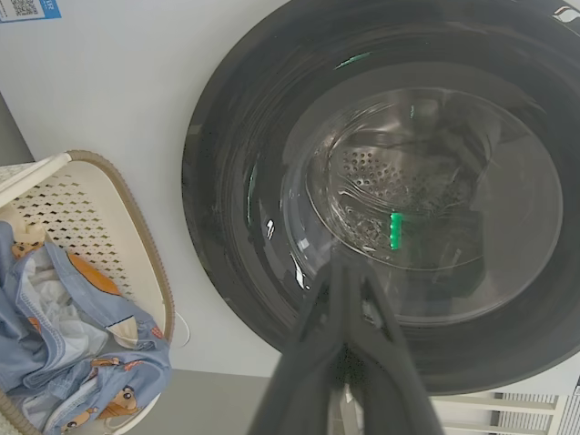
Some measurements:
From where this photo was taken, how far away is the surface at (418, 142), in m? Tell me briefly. It's roughly 0.457 m from the lens.
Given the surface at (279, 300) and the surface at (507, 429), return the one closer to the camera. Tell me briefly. It looks like the surface at (279, 300) is nearer.
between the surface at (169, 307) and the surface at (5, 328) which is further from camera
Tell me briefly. That's the surface at (169, 307).
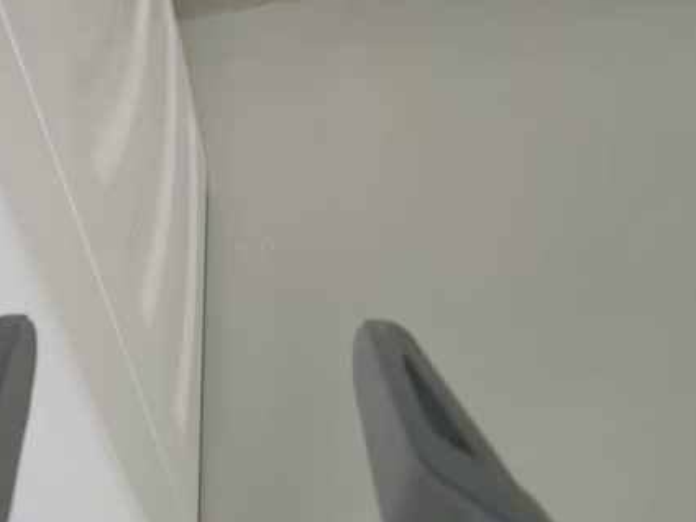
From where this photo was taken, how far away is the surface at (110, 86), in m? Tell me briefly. It's roughly 0.366 m from the lens.
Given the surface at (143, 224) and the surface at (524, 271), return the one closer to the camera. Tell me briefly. It looks like the surface at (143, 224) is nearer.
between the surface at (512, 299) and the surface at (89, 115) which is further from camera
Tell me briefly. That's the surface at (512, 299).
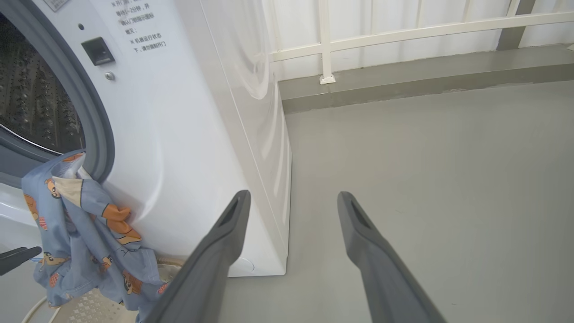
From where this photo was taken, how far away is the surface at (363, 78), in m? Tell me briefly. It's roughly 0.993 m from the lens.
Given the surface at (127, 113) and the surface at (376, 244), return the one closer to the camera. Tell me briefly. It looks like the surface at (376, 244) is nearer.
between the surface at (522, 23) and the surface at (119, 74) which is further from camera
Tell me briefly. That's the surface at (522, 23).
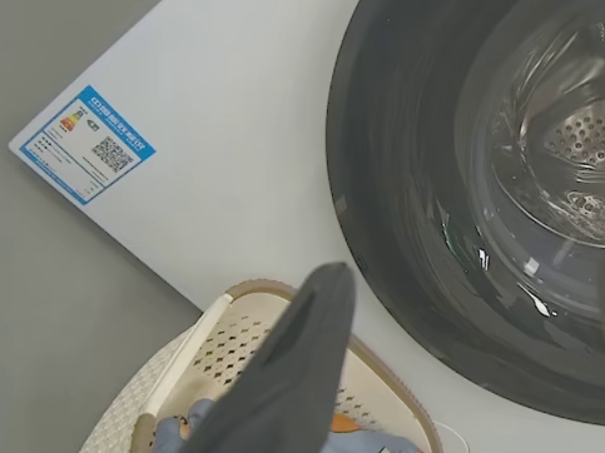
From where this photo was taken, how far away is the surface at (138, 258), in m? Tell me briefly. It's roughly 0.623 m from the lens.
